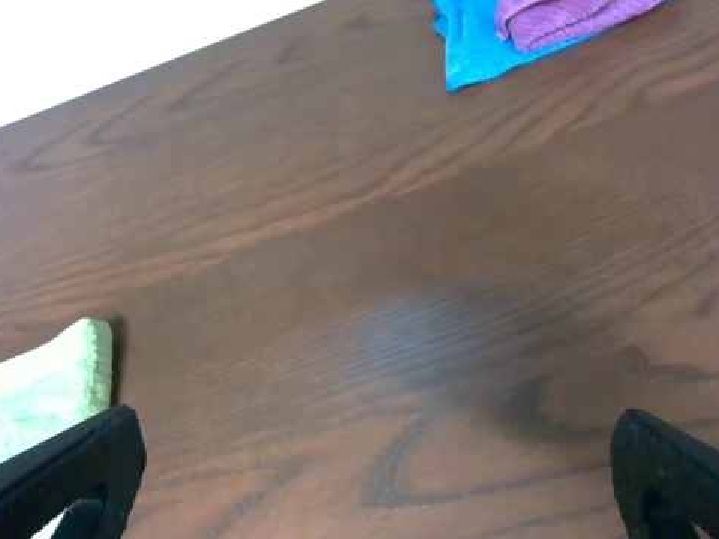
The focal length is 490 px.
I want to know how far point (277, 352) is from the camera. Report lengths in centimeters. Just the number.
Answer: 35.0
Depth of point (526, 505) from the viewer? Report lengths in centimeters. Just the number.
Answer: 26.1
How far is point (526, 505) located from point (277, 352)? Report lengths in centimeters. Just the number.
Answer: 18.6
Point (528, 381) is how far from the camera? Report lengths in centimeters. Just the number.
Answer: 29.5
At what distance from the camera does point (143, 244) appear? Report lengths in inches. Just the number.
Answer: 17.5
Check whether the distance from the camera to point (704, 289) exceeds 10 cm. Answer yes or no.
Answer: yes
